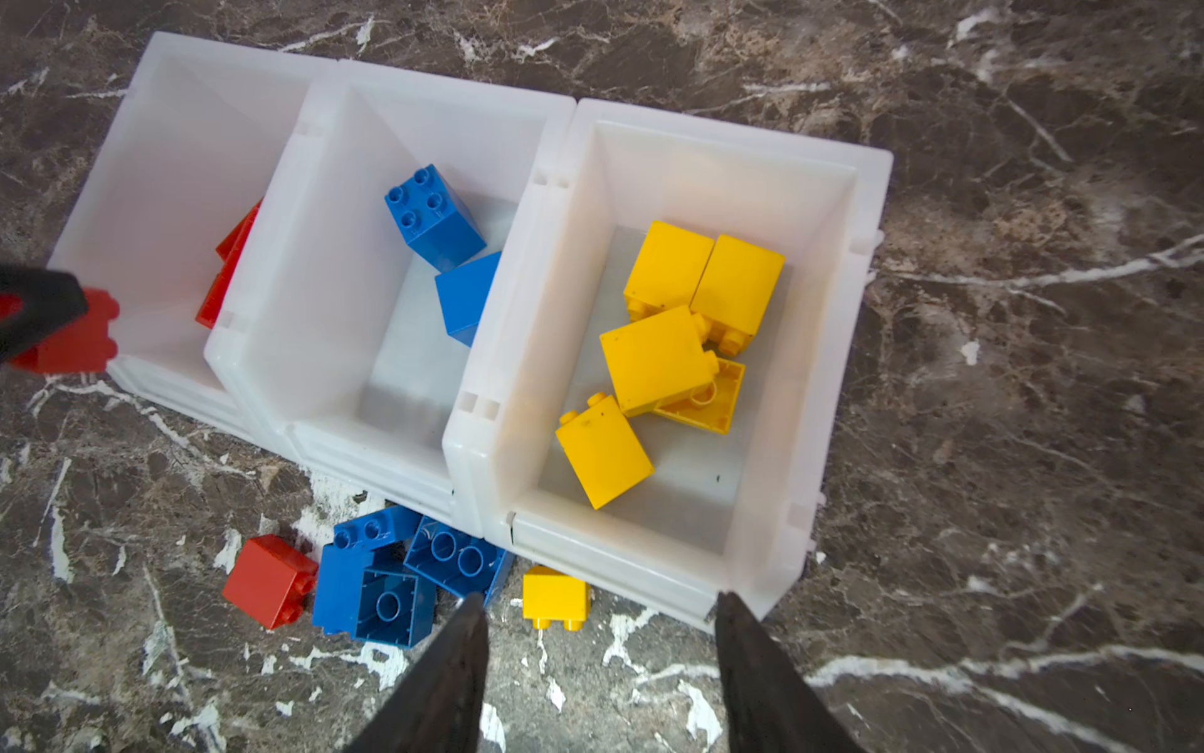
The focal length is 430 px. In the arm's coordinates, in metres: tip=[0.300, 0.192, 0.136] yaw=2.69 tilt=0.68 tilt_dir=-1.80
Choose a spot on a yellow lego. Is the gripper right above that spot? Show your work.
Yellow lego: at (742, 273)
Spot straight below the gripper: (630, 548)
Error right in the image ≈ 0.053 m
Error up in the image ≈ 0.111 m
Image right, in the arm's axes = (cos(yaw), sin(yaw)) = (cos(2.69), sin(2.69)) = (-0.900, 0.436)
Image up, in the arm's axes = (-sin(yaw), cos(yaw)) = (-0.436, -0.900)
Move = error right * image right + error up * image up = 0.053 * (-0.900, 0.436) + 0.111 * (-0.436, -0.900) = (-0.096, -0.077) m
Target = tip + move = (0.300, 0.192) + (-0.096, -0.077) = (0.204, 0.115) m
Distance to move = sqrt((-0.096)^2 + (-0.077)^2) = 0.123 m
Lined up (within 0.02 m)? 0.123 >= 0.02, so no
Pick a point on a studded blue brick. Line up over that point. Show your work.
Studded blue brick: at (433, 218)
Spot straight below the gripper: (630, 548)
Error right in the image ≈ -0.099 m
Error up in the image ≈ 0.150 m
Image right, in the arm's axes = (cos(yaw), sin(yaw)) = (cos(2.69), sin(2.69)) = (-0.900, 0.436)
Image up, in the arm's axes = (-sin(yaw), cos(yaw)) = (-0.436, -0.900)
Move = error right * image right + error up * image up = -0.099 * (-0.900, 0.436) + 0.150 * (-0.436, -0.900) = (0.024, -0.178) m
Target = tip + move = (0.300, 0.192) + (0.024, -0.178) = (0.324, 0.014) m
Distance to move = sqrt(0.024^2 + (-0.178)^2) = 0.180 m
Lined up before the move (within 0.02 m)? 0.180 >= 0.02, so no
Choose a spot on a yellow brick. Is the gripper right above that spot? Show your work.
Yellow brick: at (675, 252)
Spot straight below the gripper: (630, 548)
Error right in the image ≈ 0.023 m
Error up in the image ≈ 0.125 m
Image right, in the arm's axes = (cos(yaw), sin(yaw)) = (cos(2.69), sin(2.69)) = (-0.900, 0.436)
Image up, in the arm's axes = (-sin(yaw), cos(yaw)) = (-0.436, -0.900)
Move = error right * image right + error up * image up = 0.023 * (-0.900, 0.436) + 0.125 * (-0.436, -0.900) = (-0.075, -0.102) m
Target = tip + move = (0.300, 0.192) + (-0.075, -0.102) = (0.225, 0.090) m
Distance to move = sqrt((-0.075)^2 + (-0.102)^2) = 0.127 m
Lined up (within 0.02 m)? 0.127 >= 0.02, so no
